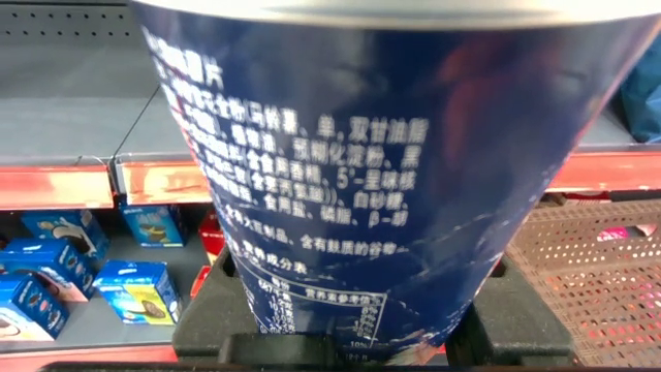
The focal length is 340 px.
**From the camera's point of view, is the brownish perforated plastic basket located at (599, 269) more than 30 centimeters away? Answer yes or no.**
yes

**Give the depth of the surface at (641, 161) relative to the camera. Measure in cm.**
35.3 centimeters

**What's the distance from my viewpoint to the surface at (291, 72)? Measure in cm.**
3.5 centimeters

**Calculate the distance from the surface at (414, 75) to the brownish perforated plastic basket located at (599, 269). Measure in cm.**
48.8 centimeters

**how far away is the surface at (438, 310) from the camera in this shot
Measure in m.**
0.065 meters

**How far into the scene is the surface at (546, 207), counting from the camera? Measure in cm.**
36.8 centimeters

